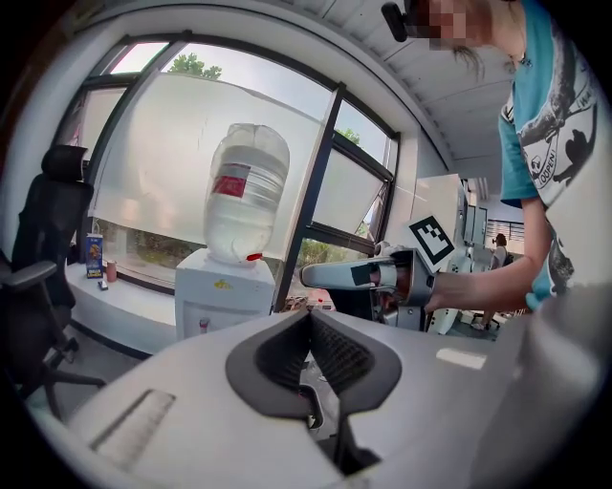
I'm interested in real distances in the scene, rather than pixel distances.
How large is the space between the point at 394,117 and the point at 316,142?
109.6cm

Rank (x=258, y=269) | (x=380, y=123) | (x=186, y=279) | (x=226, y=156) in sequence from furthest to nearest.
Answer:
(x=380, y=123), (x=258, y=269), (x=226, y=156), (x=186, y=279)

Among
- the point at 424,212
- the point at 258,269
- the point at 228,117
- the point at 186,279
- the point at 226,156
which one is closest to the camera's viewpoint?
the point at 186,279

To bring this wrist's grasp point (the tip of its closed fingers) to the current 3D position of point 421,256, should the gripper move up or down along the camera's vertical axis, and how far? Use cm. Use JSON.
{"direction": "up", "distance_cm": 3.8}

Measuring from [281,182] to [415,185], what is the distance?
4.489 feet

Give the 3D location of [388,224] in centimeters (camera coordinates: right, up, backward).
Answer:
(84.1, 17.1, -138.3)

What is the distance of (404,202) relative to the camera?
49.16 inches

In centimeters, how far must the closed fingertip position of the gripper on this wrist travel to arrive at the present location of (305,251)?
111.0

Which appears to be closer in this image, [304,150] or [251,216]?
[251,216]

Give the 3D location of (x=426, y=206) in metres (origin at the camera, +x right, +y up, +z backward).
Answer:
(1.045, 0.307, -1.050)

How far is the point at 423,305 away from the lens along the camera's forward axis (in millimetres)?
119

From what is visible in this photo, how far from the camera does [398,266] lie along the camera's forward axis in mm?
143

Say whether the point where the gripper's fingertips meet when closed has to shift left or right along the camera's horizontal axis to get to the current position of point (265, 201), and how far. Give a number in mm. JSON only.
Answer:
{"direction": "left", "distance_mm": 141}

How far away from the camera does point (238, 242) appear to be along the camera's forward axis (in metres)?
0.408

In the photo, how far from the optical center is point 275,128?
908 millimetres

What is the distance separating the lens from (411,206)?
1.176m

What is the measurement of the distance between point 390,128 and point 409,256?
207.8 cm

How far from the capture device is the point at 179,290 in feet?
1.021

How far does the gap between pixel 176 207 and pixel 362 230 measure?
5.215 ft

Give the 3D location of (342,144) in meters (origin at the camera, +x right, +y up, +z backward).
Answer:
(0.296, 0.822, -1.072)

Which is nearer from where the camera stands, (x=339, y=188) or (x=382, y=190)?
(x=339, y=188)

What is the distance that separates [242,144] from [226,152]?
0.187 feet

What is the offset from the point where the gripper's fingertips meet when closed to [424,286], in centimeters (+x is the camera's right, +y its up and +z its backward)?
(10.5, 1.0, -0.5)

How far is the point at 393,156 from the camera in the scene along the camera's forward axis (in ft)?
4.588

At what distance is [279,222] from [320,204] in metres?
0.368

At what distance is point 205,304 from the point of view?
34.5cm
